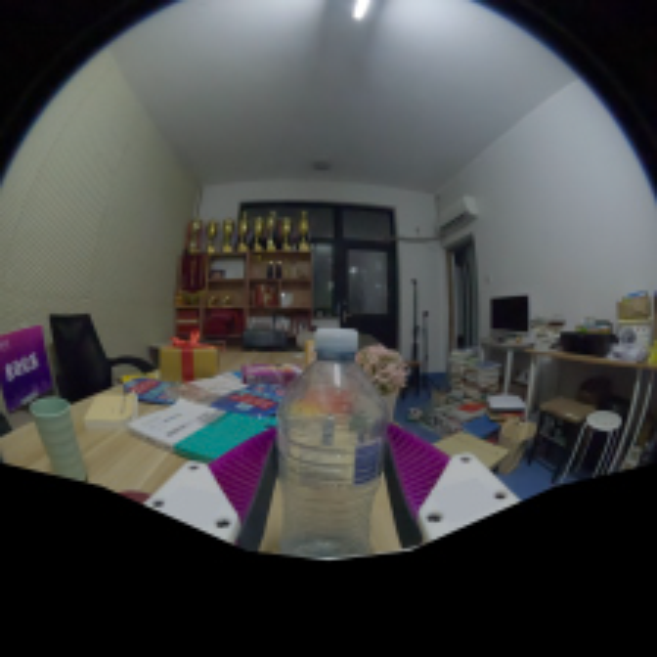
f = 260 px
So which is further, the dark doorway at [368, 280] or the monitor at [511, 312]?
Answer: the dark doorway
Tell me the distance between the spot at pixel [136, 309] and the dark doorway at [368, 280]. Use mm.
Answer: 3008 mm
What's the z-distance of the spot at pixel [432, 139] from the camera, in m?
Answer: 2.123 m
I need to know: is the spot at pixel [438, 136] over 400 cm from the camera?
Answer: no
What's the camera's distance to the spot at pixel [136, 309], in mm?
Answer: 2055 mm
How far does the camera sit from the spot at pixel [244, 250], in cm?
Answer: 313.8 cm
